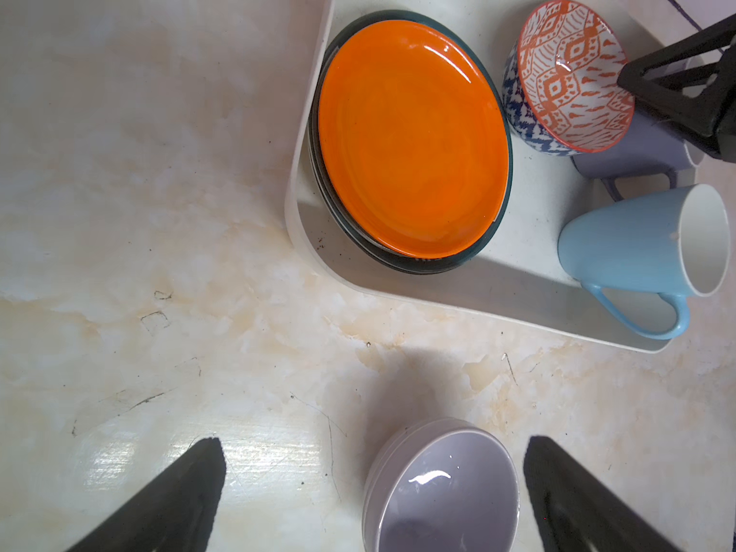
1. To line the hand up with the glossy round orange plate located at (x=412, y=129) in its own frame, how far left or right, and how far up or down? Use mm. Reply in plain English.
To center the glossy round orange plate located at (x=412, y=129) on the tool axis, the gripper moves 35 millimeters right and 73 millimeters up.
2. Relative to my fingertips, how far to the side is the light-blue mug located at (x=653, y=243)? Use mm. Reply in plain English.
For the fingers to line up with the light-blue mug located at (x=653, y=243), the hand should shift 224 millimeters right.
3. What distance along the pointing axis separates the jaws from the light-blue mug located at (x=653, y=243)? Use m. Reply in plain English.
Counting only the direction the gripper points, the light-blue mug located at (x=653, y=243) is ahead of the jaw tips by 0.172 meters.
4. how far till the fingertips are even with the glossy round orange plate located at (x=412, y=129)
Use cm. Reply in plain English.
In the pointing direction, the distance still to close between the jaws and the glossy round orange plate located at (x=412, y=129) is 19.1 centimeters.
